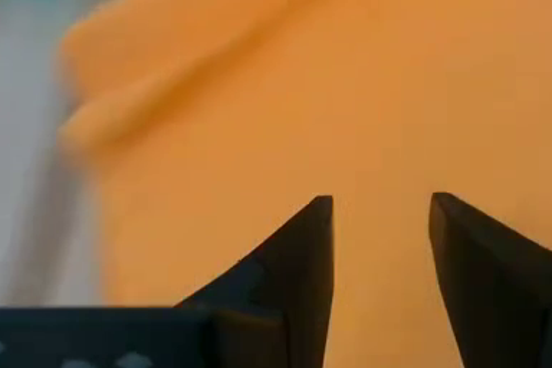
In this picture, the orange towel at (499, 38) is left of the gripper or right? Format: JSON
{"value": "right"}

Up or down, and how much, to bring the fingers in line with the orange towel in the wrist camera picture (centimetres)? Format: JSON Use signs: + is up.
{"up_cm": 3.1}

